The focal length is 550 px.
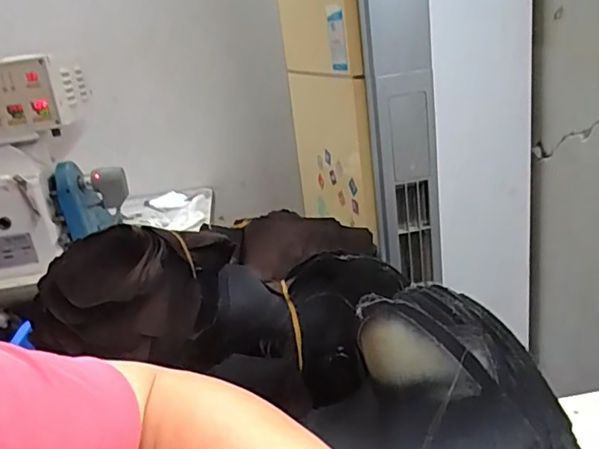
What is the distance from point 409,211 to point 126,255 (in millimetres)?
537

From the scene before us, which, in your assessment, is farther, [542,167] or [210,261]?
[542,167]

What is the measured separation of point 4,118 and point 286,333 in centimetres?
82.9

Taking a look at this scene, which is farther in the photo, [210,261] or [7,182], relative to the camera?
[7,182]

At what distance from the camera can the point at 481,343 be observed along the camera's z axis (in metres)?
0.451

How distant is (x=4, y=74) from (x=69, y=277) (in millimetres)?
629

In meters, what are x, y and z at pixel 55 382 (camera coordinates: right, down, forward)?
(-0.120, 0.078, 0.269)

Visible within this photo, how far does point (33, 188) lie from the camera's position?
108.5 cm

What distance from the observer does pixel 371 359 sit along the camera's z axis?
43.8cm

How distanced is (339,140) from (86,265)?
0.558 m

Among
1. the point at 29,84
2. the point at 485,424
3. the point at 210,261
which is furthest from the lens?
the point at 29,84

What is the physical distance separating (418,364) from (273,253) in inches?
16.93

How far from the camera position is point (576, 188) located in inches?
37.86

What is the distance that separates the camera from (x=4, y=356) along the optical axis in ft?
0.857

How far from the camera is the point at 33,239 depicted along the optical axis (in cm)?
110.5

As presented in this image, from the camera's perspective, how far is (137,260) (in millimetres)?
660

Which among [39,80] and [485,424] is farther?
[39,80]

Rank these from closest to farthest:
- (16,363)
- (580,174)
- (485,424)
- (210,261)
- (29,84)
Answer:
(16,363), (485,424), (210,261), (580,174), (29,84)

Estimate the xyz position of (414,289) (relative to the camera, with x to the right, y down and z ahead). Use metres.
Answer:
(0.098, 0.056, 0.468)

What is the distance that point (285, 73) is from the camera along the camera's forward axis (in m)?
1.203

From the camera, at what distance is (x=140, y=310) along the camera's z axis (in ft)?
2.069

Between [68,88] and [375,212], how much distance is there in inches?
27.52

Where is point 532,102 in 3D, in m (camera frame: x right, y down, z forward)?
(0.412, -0.216, 0.972)
